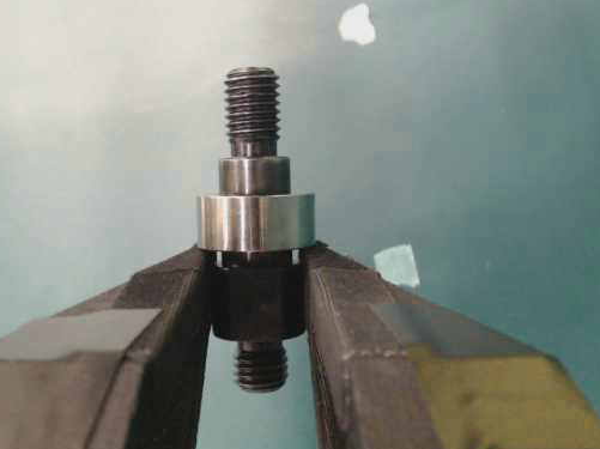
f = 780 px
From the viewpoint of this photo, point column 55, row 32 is 28 centimeters away.
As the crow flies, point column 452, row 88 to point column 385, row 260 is 6 centimeters.
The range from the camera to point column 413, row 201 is 23 centimeters.
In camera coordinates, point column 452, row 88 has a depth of 24 centimeters.
